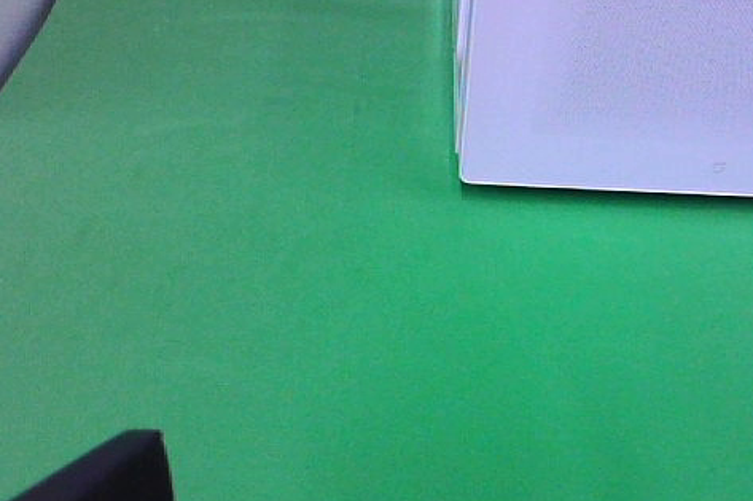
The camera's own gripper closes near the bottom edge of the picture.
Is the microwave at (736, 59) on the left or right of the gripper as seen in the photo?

right

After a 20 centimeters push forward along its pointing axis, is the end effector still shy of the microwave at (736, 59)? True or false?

true

